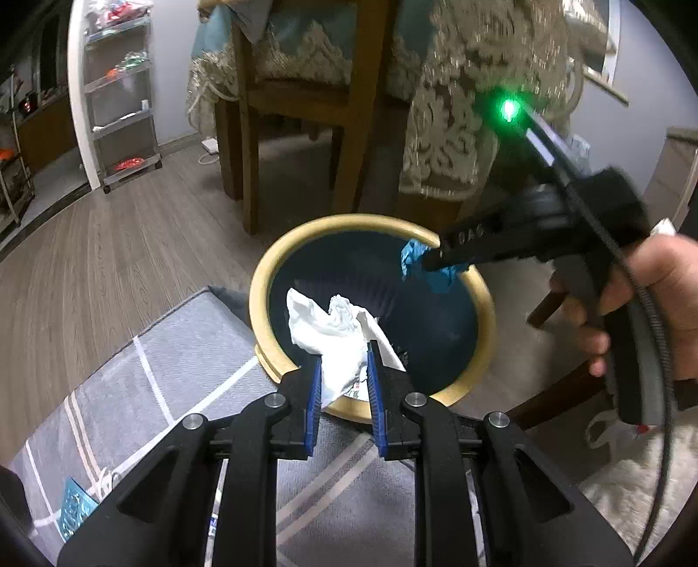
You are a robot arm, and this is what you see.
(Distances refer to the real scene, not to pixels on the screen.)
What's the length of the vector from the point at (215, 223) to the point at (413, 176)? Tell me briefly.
Looks like 25.2 inches.
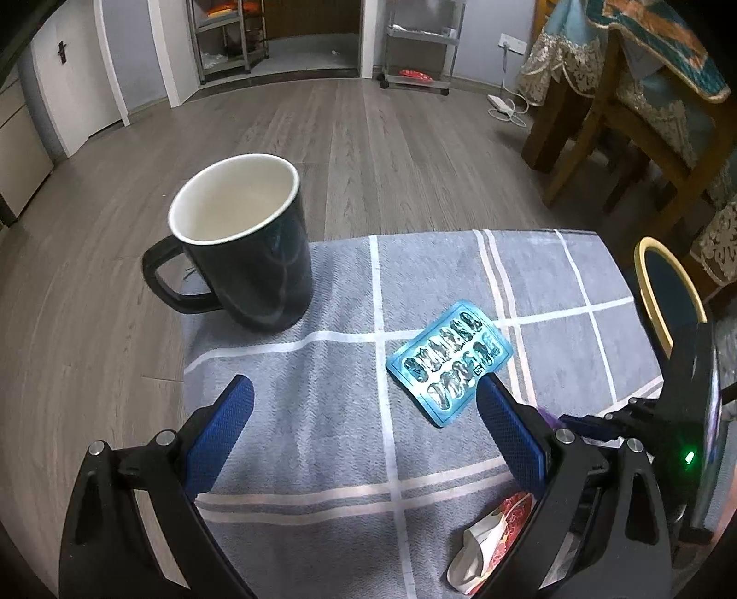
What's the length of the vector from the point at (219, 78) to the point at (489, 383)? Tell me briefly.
Looks like 87.2 inches.
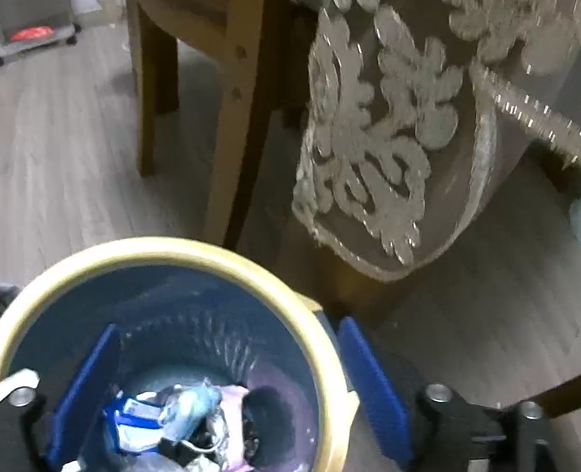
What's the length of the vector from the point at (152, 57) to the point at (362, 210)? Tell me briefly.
Looks like 18.6 inches.
